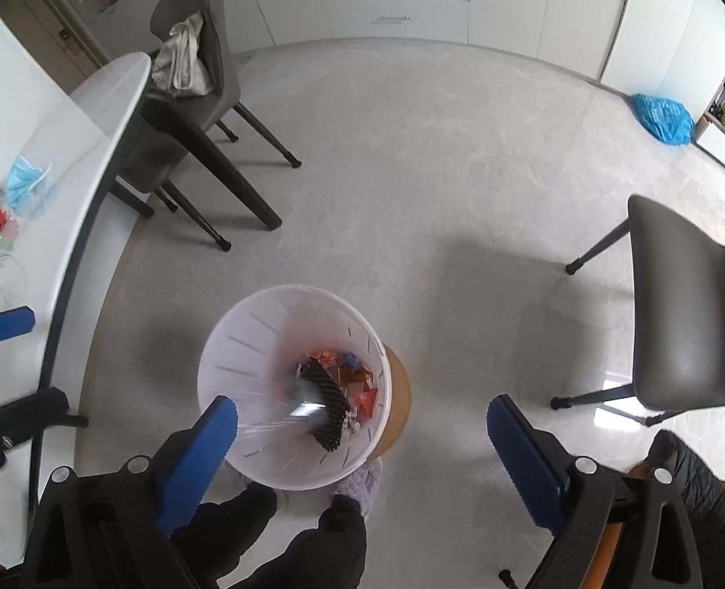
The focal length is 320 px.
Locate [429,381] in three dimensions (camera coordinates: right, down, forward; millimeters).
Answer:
(183, 235, 827)

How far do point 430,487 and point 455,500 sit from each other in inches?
3.28

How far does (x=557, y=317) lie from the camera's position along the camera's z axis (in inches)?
32.47

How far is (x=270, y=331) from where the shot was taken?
468mm

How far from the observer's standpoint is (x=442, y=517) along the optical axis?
0.695m

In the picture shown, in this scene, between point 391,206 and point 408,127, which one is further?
point 408,127

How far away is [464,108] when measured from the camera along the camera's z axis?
114.1 centimetres

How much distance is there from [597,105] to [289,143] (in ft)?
5.171

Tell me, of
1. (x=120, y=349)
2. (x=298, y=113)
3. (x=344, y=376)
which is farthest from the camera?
(x=298, y=113)

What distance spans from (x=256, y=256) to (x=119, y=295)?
28.60 inches

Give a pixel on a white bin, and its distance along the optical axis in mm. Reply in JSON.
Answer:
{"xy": [238, 342], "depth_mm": 428}

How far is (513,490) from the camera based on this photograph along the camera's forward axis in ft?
2.259

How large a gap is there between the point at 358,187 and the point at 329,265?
308 mm

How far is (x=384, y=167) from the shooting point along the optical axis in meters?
1.078

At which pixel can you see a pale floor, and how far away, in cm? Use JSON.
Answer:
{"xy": [362, 178], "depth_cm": 107.4}

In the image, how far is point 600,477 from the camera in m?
0.055

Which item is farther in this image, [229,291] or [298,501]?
[229,291]

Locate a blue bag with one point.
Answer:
(663, 117)

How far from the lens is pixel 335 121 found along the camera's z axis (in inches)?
47.31

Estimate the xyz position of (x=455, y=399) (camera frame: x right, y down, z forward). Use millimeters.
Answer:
(252, 282, 800)
